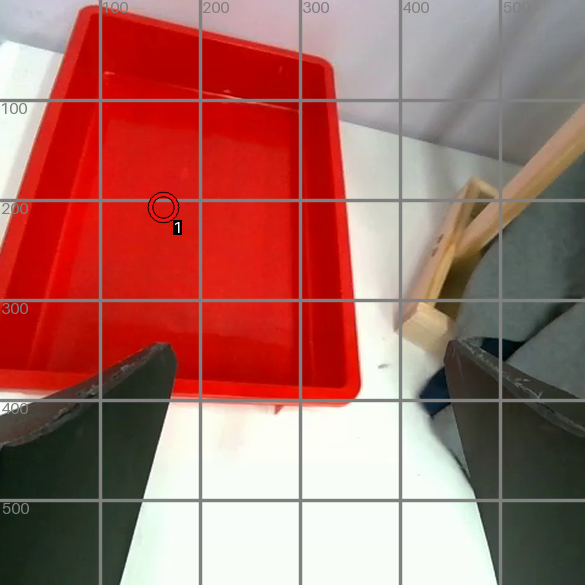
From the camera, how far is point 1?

20.1 in

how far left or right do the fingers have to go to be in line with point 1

6.1 in to the left

